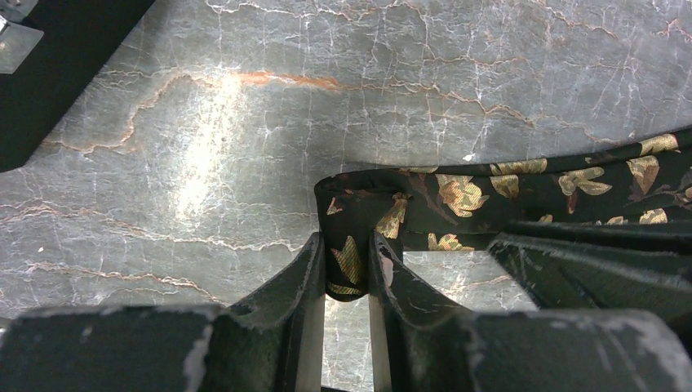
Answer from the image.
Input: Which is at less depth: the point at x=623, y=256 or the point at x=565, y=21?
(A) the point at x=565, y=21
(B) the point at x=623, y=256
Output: (B)
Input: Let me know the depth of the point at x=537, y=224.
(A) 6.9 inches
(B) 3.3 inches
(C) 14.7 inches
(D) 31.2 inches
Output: (A)
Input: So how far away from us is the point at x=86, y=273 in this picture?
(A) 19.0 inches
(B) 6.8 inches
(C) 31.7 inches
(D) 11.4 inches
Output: (B)
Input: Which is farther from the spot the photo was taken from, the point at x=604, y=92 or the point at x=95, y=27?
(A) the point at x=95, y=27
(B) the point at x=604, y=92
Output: (B)
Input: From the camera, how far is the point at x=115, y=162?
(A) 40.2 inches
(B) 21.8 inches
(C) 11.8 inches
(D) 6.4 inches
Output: (D)
